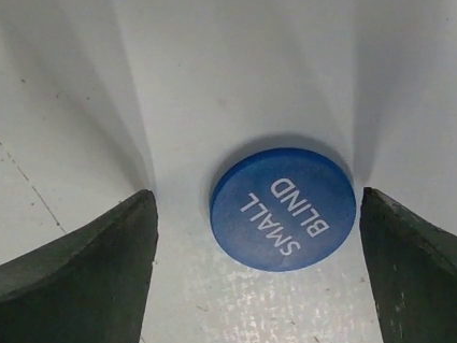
Distance from the fingertips to the blue button at pixel (283, 197): 0.8cm.
